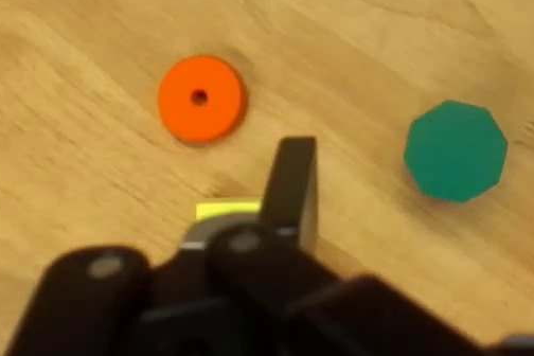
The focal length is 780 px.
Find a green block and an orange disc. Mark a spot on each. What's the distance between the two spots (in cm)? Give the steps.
Green block: pixel (456, 141), depth ~ 29.4 cm
Orange disc: pixel (201, 95), depth ~ 33.5 cm
Gap across the image ~ 10.7 cm
Depth gap = 33.5 - 29.4 = 4.1 cm
Total distance = sqrt(gap across the image**2 + depth gap**2) = sqrt(10.7**2 + 4.1**2) = 11.5 cm
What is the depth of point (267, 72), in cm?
33.9
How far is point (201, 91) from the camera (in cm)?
33.4
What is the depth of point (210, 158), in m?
0.336
